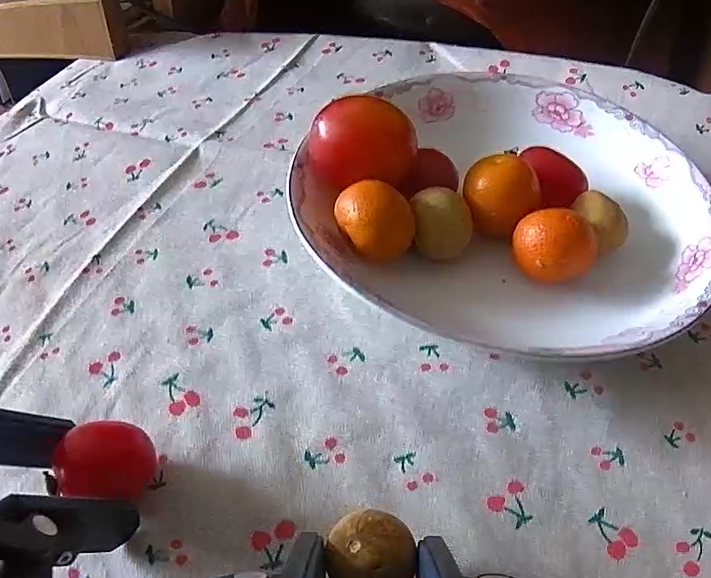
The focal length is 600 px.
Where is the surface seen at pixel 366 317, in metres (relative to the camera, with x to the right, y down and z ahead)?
(0.004, 0.011, 0.238)

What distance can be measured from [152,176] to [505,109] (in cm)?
18.7

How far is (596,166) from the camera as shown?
0.284 m

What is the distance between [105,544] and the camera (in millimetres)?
159

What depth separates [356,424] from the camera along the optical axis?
0.676ft

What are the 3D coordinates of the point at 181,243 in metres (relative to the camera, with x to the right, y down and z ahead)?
(-0.080, -0.023, 0.273)

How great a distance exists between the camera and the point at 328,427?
20.6cm

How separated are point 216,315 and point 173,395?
0.132ft

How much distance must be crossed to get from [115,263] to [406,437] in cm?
15.8

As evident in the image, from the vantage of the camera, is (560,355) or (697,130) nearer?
(560,355)

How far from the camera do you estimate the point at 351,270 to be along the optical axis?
0.218 meters

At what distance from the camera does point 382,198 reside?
0.224m

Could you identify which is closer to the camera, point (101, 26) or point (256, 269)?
point (256, 269)

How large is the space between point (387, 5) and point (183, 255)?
30.1 centimetres

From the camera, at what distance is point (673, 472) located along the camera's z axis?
0.186 metres

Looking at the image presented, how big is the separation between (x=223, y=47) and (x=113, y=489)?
338 mm

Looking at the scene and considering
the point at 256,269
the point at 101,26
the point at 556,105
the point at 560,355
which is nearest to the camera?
the point at 560,355

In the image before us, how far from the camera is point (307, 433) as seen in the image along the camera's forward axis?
0.670 ft

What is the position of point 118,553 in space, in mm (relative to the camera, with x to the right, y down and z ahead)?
(-79, 84, 175)

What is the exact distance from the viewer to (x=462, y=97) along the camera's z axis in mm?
304

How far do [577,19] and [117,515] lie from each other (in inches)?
17.71

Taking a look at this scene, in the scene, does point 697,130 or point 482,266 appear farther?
point 697,130

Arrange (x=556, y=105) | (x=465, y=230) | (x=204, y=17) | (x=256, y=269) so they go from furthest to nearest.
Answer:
(x=204, y=17) → (x=556, y=105) → (x=256, y=269) → (x=465, y=230)
